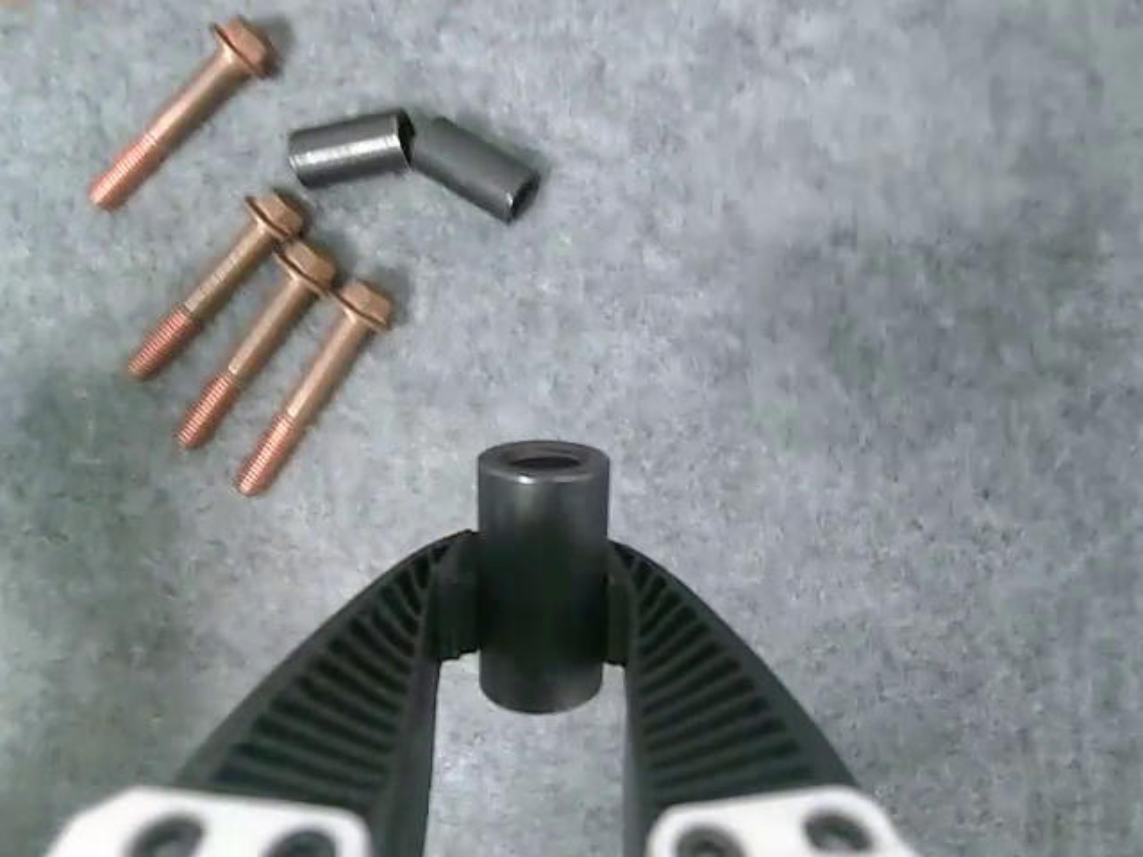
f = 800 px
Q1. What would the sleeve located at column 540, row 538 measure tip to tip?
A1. 4.1 centimetres

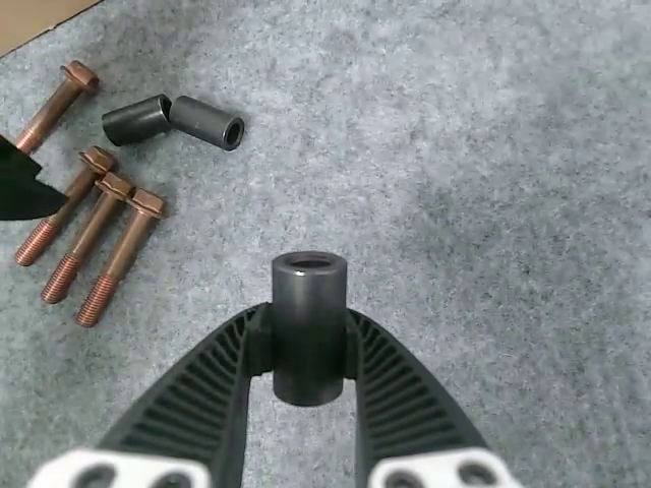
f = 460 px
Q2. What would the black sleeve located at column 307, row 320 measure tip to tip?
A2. 4.1 centimetres

